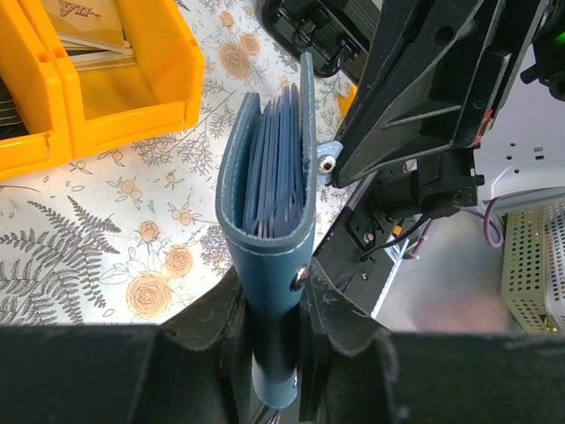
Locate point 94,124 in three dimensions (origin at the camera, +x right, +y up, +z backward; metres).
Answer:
(-0.141, 0.066, -0.286)

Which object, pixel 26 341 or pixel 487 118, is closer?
pixel 26 341

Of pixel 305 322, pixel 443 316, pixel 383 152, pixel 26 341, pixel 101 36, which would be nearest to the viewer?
pixel 26 341

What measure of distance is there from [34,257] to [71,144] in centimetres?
8.9

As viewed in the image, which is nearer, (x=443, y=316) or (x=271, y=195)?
(x=271, y=195)

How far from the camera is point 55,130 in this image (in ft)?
0.868

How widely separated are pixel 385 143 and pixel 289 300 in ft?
0.400

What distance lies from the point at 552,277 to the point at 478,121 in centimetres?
67.9

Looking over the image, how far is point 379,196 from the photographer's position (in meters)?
0.552

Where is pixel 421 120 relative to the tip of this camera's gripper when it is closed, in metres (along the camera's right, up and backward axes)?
(0.076, 0.069, -0.054)

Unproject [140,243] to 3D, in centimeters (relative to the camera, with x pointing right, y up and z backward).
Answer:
(-12.6, -2.8, -33.6)

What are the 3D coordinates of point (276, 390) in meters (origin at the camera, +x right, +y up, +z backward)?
(-0.002, -0.062, -0.131)

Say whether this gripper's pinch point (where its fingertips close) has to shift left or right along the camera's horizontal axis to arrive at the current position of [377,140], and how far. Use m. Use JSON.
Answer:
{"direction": "right", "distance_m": 0.048}

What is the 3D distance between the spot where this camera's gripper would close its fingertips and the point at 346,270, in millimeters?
361

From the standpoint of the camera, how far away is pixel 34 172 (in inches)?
11.63

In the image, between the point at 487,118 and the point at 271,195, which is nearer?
the point at 271,195

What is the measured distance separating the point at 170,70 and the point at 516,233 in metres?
0.814

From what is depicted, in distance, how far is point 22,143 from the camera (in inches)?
10.07

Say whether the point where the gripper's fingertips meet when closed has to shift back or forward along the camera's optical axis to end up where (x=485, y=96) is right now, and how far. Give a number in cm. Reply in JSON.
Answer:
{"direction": "forward", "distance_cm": 4.0}

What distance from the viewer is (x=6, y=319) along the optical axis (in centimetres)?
26.4

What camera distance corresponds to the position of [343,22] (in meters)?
0.526

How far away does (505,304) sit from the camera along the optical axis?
0.782m

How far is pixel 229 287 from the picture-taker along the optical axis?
4.10 inches

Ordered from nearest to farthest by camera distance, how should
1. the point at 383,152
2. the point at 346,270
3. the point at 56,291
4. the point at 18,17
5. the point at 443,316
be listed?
the point at 383,152
the point at 18,17
the point at 56,291
the point at 346,270
the point at 443,316

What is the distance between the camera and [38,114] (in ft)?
0.883

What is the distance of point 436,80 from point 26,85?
0.266m

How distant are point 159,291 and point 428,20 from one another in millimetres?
289
